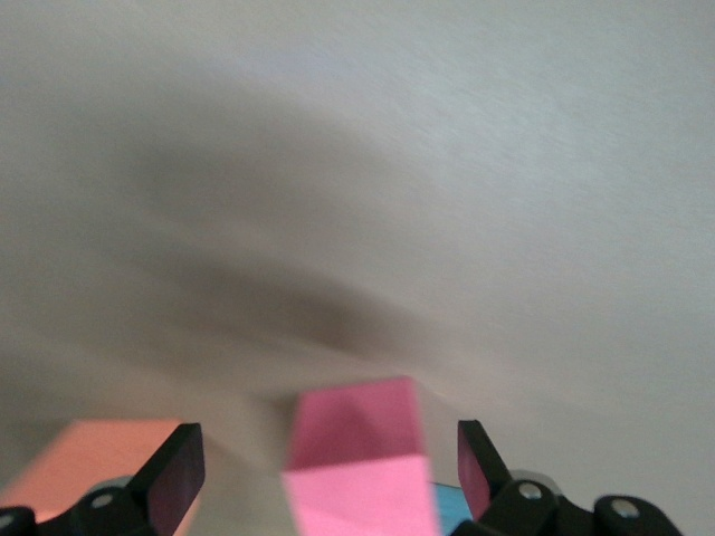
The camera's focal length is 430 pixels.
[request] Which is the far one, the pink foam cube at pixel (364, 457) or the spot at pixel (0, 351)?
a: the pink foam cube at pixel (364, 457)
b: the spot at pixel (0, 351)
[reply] b
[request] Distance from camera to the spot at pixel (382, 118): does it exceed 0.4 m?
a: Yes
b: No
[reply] b
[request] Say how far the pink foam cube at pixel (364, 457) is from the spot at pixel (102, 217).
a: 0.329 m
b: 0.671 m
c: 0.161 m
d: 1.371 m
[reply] c
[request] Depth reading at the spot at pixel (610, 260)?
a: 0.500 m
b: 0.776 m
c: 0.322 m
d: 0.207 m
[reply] d
